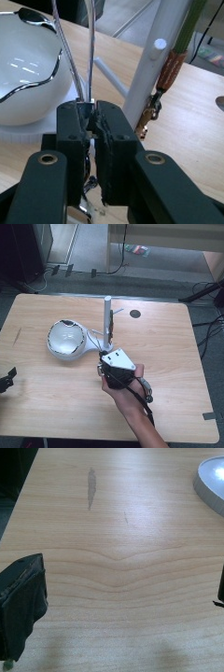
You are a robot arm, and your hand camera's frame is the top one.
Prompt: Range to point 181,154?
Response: 312 mm

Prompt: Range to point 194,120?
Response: 366 mm

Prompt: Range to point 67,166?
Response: 67 mm

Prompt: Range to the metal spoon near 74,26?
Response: 508 mm

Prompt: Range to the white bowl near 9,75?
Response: 288 mm

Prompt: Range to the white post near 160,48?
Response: 185 mm

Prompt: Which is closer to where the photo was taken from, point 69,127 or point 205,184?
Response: Point 69,127

